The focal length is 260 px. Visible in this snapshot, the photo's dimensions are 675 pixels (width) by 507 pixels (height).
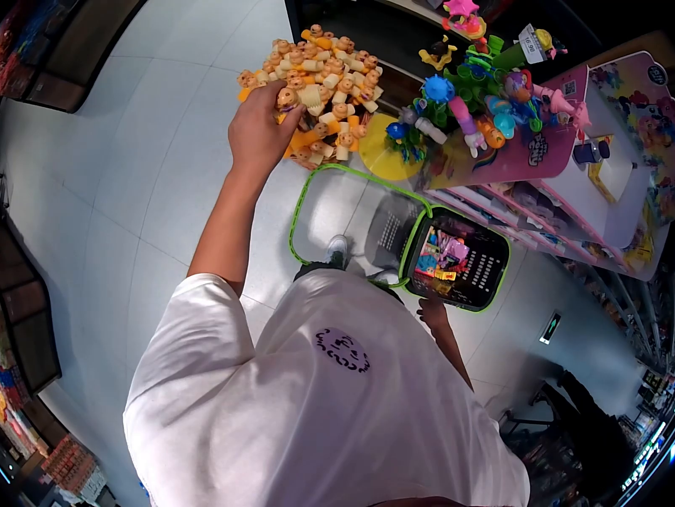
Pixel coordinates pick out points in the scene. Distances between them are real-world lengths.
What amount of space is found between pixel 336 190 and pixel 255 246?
52.8 centimetres

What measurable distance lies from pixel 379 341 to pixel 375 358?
0.039m

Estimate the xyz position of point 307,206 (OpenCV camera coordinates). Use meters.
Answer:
(-0.152, -0.240, 1.320)

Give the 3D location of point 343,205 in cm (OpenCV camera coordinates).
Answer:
(3.1, -24.9, 133.4)

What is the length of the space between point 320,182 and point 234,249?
1033 millimetres

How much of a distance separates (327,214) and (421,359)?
1.090 meters

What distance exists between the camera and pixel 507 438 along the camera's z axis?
1.507 m

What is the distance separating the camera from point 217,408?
0.523ft

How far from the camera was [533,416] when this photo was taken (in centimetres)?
146.0

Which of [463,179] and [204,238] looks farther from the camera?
[463,179]

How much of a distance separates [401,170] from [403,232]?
0.328 meters

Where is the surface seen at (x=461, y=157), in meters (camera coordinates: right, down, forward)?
(0.472, -0.361, 0.856)

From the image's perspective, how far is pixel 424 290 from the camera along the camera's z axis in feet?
3.292

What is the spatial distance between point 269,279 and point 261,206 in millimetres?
402

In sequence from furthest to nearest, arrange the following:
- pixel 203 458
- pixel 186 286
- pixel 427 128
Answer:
1. pixel 427 128
2. pixel 186 286
3. pixel 203 458

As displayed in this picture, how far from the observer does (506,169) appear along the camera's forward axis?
59.0 cm

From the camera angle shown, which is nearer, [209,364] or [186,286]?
[209,364]

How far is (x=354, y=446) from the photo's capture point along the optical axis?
166 mm

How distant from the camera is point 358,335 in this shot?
32.3 cm

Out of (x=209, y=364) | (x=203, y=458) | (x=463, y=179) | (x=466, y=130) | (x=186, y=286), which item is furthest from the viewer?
(x=463, y=179)

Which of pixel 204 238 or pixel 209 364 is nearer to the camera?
pixel 209 364

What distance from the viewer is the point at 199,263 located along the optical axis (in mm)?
334

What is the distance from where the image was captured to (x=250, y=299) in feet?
4.459
